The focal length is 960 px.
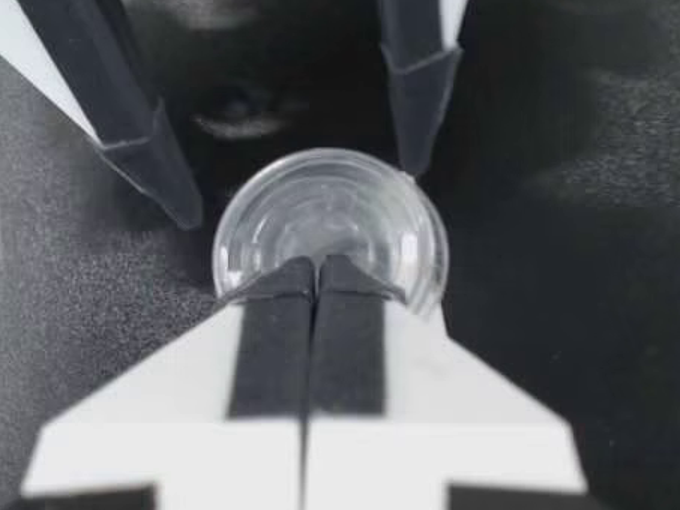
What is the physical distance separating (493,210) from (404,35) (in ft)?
0.185

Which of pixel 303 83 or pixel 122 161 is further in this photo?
pixel 303 83

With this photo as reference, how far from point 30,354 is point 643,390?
5.31 inches

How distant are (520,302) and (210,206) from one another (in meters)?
0.073

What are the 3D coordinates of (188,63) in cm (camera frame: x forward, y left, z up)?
(23.0, 3.6, 4.6)

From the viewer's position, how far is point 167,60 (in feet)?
0.760

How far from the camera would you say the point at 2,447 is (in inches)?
8.42

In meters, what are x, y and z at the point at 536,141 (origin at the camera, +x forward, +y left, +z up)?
(0.212, -0.043, 0.025)

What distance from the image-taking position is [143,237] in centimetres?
22.1

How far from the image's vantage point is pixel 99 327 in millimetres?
217

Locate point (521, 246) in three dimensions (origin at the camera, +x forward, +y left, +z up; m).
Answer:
(0.206, -0.039, 0.002)

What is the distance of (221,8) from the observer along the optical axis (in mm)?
233

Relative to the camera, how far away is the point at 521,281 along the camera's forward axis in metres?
0.204

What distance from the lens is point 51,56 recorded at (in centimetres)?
15.1

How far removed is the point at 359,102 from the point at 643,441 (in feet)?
0.315

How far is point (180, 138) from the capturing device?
226 mm

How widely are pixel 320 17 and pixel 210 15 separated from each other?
0.089 ft

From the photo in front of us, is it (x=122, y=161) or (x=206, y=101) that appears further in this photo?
(x=206, y=101)

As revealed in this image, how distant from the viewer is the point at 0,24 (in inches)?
5.66

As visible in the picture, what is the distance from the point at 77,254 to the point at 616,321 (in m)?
0.122
